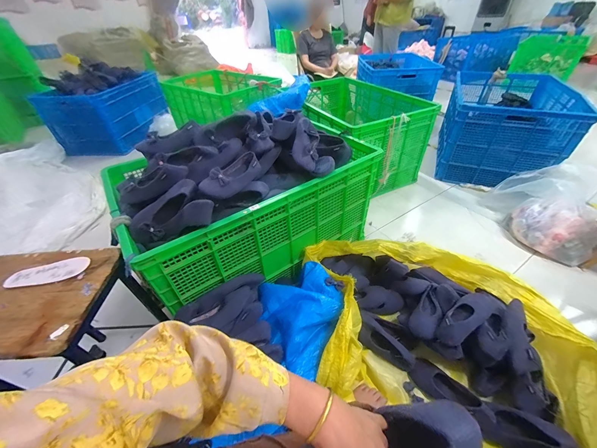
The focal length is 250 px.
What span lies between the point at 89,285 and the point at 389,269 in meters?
1.00

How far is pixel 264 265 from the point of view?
1.02 m

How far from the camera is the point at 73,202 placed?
6.073ft

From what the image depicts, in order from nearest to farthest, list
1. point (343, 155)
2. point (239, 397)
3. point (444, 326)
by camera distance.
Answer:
point (239, 397) → point (444, 326) → point (343, 155)

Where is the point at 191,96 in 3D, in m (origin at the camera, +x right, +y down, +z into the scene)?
(-0.933, -1.119, 2.200)

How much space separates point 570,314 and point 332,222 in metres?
1.38

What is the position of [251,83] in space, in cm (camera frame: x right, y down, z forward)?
(-41.4, -123.4, 220.5)

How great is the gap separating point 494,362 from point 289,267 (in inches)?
31.18

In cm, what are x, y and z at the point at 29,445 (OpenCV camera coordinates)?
(-16.4, 13.5, 15.3)

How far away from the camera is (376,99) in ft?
6.62

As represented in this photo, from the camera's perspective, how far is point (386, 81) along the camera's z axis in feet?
7.68

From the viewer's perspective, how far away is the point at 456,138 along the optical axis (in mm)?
1733

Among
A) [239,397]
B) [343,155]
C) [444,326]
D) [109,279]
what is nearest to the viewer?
[239,397]

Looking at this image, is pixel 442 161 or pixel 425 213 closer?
pixel 425 213

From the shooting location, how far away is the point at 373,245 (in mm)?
1081

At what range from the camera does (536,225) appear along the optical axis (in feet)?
4.21

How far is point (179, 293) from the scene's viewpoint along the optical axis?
835 millimetres

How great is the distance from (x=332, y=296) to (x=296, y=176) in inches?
19.04

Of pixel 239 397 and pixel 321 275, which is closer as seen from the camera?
pixel 239 397

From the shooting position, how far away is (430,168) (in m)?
2.39

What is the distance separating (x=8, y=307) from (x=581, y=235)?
2151 mm

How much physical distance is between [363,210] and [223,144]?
748mm

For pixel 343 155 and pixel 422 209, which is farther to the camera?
pixel 422 209
